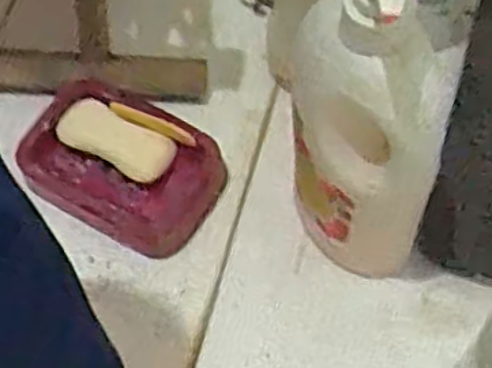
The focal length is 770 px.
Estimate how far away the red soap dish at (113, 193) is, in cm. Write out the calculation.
Opposite edges: (38, 116), (210, 213)
True span ≈ 14.8 cm
Apparent span = √((210 - 38)² + (213 - 116)²) = 197 px
Depth = focal length · true span / apparent span = 770 · 14.8 / 197 = 57.8 cm
